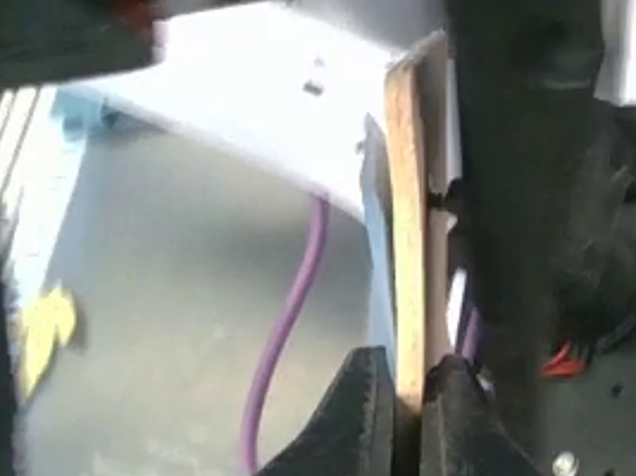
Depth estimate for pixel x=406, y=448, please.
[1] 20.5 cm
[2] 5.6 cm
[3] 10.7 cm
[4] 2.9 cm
[3]

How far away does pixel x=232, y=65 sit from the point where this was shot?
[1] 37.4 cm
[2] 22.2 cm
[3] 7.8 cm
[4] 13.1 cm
[1]

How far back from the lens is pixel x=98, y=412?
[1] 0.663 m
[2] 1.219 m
[1]

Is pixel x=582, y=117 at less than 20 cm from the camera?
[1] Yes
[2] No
[1]

